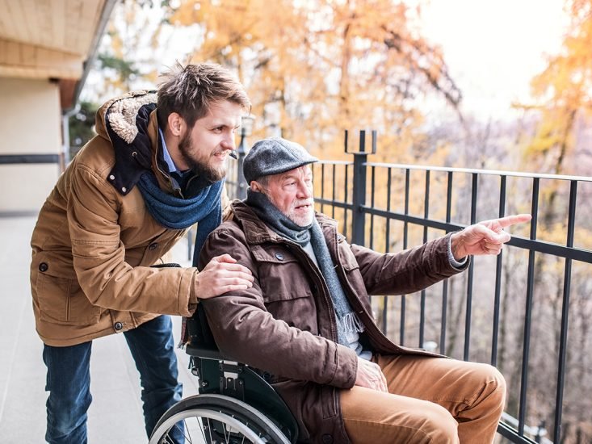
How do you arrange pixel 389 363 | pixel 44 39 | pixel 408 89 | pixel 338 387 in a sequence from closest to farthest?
pixel 338 387 → pixel 389 363 → pixel 44 39 → pixel 408 89

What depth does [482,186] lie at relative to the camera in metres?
9.15

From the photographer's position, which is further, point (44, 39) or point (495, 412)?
point (44, 39)

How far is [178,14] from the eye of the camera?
10464mm

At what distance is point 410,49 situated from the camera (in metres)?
9.70

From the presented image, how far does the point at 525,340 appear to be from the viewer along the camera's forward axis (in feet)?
6.00

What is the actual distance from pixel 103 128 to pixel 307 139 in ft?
28.7

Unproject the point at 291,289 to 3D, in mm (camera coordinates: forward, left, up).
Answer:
(1463, 11, -177)

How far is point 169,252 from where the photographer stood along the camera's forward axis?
5.99ft

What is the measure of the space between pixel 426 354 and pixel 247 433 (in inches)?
22.4

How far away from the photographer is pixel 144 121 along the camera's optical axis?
1442mm

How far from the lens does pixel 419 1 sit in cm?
958

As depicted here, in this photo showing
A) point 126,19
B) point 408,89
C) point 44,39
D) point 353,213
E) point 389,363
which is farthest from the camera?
point 126,19

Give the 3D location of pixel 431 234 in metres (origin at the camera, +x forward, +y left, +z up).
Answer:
(10.09, -2.46, -0.23)

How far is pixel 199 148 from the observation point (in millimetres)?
1388

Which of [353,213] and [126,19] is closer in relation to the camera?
[353,213]

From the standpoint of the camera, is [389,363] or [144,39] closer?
[389,363]

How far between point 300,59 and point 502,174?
8654mm

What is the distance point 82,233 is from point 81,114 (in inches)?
634

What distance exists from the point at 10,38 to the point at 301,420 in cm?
802

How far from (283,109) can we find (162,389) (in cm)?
876

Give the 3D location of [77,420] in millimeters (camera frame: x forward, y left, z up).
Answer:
(1623, 641, -581)

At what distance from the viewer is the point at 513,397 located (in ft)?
25.8
